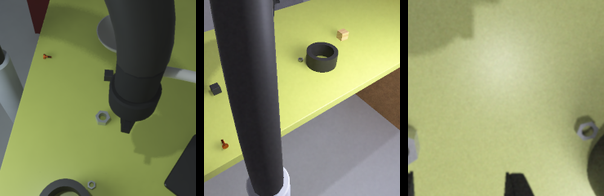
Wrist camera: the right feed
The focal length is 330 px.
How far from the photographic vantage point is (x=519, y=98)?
284 millimetres

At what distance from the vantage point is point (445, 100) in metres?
0.277

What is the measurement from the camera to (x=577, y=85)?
286 mm

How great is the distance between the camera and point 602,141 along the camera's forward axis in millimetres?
302

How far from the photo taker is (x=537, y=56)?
0.272 meters

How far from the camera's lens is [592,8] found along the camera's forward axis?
26.2 cm

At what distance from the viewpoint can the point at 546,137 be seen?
0.302 meters

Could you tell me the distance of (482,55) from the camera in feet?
0.871
